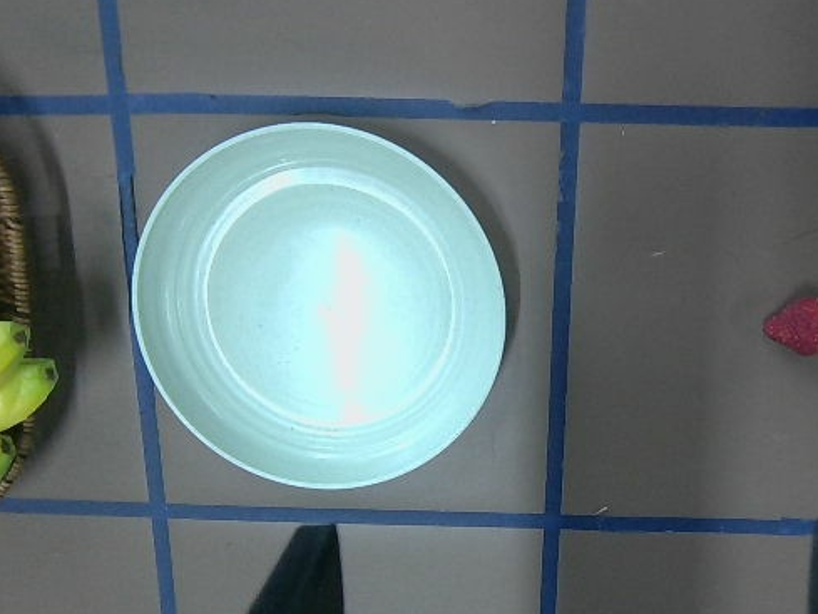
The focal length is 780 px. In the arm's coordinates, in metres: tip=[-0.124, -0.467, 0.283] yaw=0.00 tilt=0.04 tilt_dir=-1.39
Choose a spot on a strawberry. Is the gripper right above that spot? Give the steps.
Strawberry: pixel (808, 327)
Where the gripper would land: (547, 296)
Offset right in the image ≈ 0.136 m
Offset up in the image ≈ -0.014 m
Image right, in the arm's axes = (cos(yaw), sin(yaw)) = (cos(0.00), sin(0.00)) = (1.000, 0.000)
Image up, in the arm's axes = (-sin(yaw), cos(yaw)) = (0.000, 1.000)
Move = offset right × image right + offset up × image up = 0.136 × (1.000, 0.000) + (-0.014) × (0.000, 1.000) = (0.136, -0.014) m
New position = tip + move = (-0.124, -0.467) + (0.136, -0.014) = (0.012, -0.481) m
Length of the move = √(0.136² + (-0.014)²) = 0.137 m
Lined up (within 0.02 m)? 0.137 ≥ 0.02, so no
